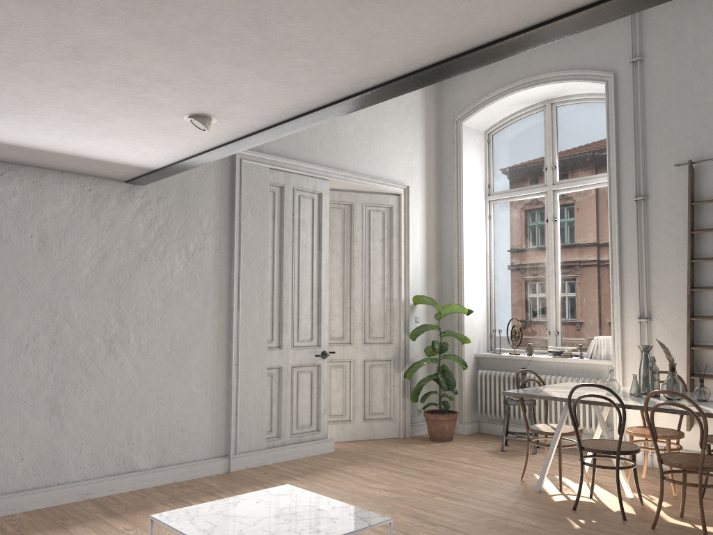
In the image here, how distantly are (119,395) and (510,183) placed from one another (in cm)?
508

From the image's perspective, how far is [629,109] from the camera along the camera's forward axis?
605 cm

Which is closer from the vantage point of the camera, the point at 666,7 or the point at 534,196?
the point at 666,7

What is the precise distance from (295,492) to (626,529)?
87.5 inches

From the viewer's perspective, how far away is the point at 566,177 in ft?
23.1

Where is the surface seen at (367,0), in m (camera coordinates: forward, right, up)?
(2.13, 0.04, 0.94)

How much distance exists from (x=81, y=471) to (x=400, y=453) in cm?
302

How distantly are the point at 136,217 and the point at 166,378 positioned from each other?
135 cm

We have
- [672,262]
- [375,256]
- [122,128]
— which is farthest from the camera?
[375,256]

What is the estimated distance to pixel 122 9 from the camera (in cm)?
219

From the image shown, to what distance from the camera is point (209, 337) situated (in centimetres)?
544

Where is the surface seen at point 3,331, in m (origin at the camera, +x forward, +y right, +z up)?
(4.34, -2.48, -0.42)

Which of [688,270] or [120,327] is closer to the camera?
[120,327]

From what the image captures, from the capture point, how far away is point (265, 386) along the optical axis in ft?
19.1

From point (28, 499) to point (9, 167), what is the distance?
2363 mm

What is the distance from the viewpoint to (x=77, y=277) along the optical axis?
15.4 feet

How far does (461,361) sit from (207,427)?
9.53ft

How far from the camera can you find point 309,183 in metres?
6.34

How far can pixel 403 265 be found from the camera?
23.7 ft

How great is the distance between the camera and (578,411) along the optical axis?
6.42 meters

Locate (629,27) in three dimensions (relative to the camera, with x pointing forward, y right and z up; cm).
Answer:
(609, 270, 242)

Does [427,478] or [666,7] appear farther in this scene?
[666,7]

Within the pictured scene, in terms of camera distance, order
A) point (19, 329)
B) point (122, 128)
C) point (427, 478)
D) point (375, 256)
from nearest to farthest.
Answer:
1. point (122, 128)
2. point (19, 329)
3. point (427, 478)
4. point (375, 256)
